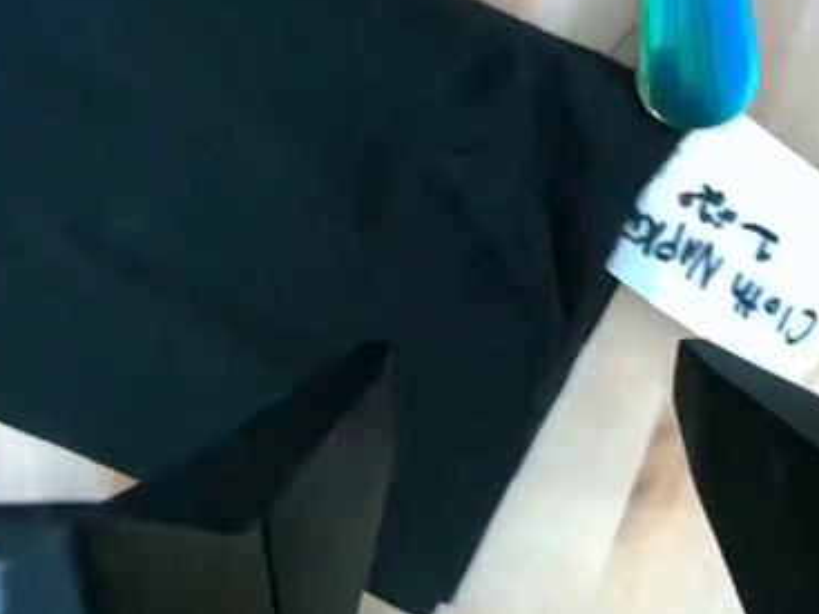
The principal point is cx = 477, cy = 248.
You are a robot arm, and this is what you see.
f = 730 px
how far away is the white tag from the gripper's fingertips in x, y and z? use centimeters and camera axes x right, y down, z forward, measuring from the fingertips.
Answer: (4.6, -1.7, 3.4)
